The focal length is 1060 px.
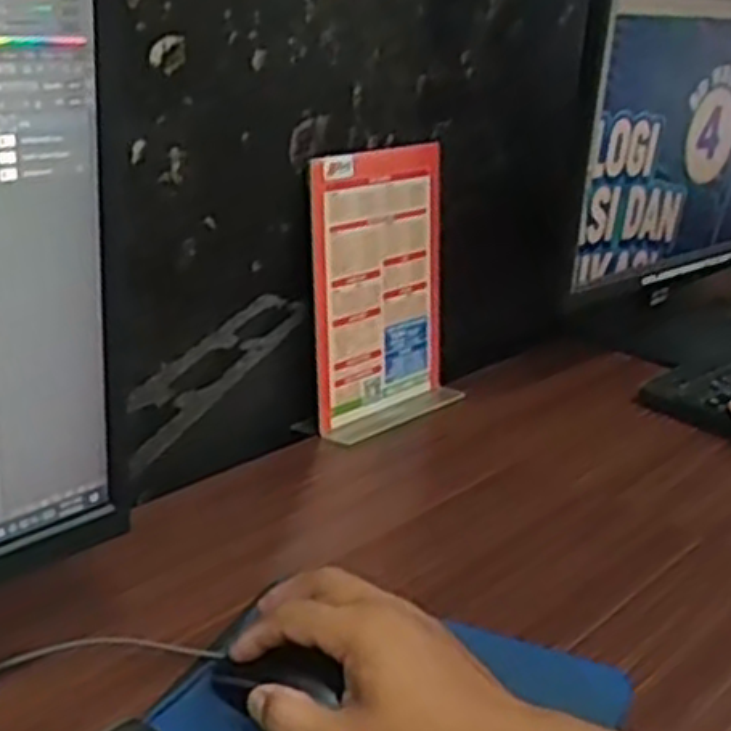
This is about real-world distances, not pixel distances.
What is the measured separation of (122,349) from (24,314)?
0.229 m

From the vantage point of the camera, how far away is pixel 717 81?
3.303 feet

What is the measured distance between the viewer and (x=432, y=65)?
2.774 ft

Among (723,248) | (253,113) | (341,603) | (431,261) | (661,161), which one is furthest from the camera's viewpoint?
(723,248)

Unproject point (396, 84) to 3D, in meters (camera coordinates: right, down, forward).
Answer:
(0.024, -0.216, 0.823)

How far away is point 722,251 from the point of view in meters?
1.100

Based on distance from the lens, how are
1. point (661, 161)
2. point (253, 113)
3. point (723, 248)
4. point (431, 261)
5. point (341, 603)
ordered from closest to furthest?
point (341, 603) → point (253, 113) → point (431, 261) → point (661, 161) → point (723, 248)

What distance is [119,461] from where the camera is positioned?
1.736ft

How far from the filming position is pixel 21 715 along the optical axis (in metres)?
0.523

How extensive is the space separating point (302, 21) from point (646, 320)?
0.516 metres

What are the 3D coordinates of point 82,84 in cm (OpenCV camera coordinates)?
(-11.9, -11.8, 45.7)

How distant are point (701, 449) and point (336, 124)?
0.411 m

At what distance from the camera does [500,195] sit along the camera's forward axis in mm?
948

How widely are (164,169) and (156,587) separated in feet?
0.844

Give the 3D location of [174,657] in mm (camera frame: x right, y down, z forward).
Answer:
(-101, 155, 561)

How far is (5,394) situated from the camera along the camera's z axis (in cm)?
47.3

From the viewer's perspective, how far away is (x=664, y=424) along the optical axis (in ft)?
3.009

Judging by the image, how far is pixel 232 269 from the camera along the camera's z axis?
0.747m

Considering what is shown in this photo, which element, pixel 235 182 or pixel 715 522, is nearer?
pixel 235 182

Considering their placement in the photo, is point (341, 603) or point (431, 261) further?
point (431, 261)

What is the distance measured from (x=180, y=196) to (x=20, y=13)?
0.885 ft

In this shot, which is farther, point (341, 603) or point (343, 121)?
point (343, 121)

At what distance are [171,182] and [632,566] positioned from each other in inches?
16.32
